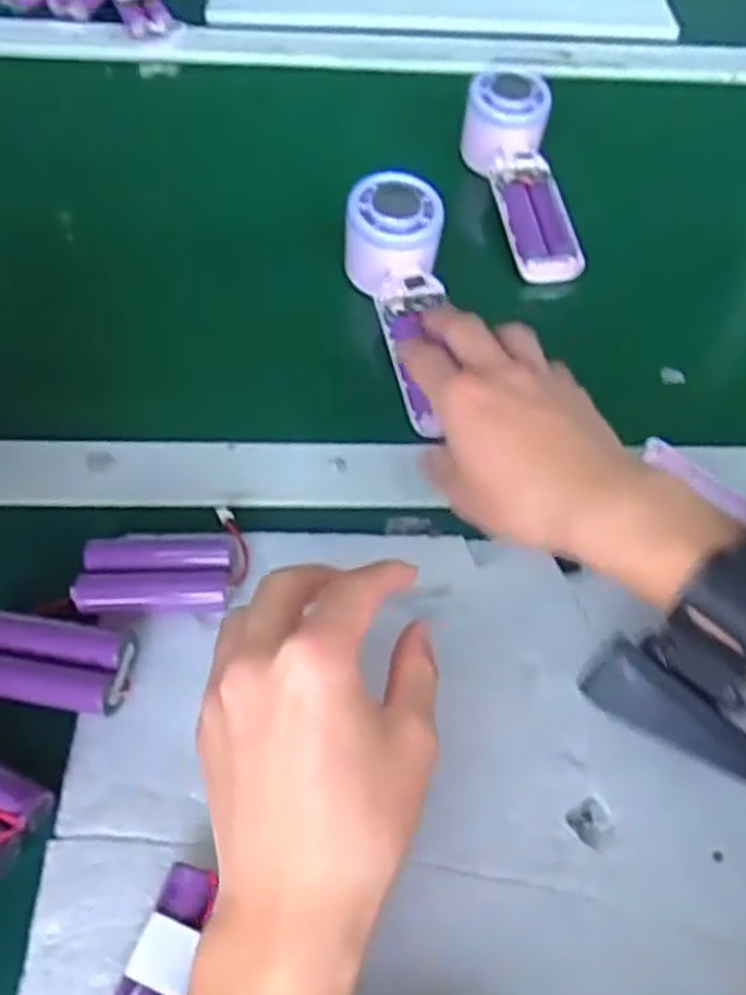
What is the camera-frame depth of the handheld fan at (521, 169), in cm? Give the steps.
Edges: (495, 70), (539, 284)
Real size across the view ≈ 14.8 cm
Apparent size = √((539 - 495)² + (284 - 70)²) = 218 px
Focal length ≈ 860 px
Depth = focal length · real size / apparent size = 860 · 14.8 / 218 = 58.4 cm
